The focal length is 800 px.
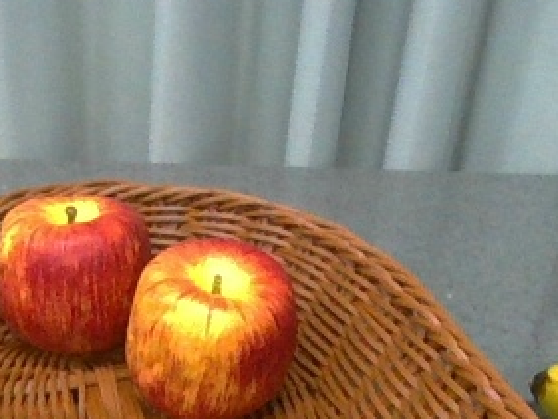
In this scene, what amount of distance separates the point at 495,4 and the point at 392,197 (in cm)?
16.9

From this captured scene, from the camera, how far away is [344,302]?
346 millimetres

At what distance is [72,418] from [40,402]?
0.056ft

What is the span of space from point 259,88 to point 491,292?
0.865ft

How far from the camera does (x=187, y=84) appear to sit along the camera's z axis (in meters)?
0.619

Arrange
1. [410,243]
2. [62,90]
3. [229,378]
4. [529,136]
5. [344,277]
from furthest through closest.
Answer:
[529,136] → [62,90] → [410,243] → [344,277] → [229,378]

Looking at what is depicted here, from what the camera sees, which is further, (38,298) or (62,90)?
(62,90)

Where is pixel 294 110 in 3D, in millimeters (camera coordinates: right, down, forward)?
(10, -76, 643)

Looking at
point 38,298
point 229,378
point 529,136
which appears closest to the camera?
point 229,378

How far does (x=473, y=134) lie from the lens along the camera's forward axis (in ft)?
2.256

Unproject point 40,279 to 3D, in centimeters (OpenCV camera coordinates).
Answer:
(-9.5, 2.7, 30.7)

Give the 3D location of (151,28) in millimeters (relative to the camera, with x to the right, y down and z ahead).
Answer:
(-96, -135, 604)

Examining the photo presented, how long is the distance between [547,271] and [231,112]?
272 millimetres

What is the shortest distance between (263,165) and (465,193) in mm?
154

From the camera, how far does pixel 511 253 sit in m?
0.534

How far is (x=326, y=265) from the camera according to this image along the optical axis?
0.361 meters

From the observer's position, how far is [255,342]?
0.934ft

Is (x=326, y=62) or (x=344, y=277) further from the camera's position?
(x=326, y=62)

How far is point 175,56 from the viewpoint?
604 mm

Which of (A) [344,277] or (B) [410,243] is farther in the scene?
(B) [410,243]

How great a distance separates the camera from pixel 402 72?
2.126 feet

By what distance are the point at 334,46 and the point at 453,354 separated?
1.229 feet

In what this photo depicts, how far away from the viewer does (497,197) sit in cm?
62.3
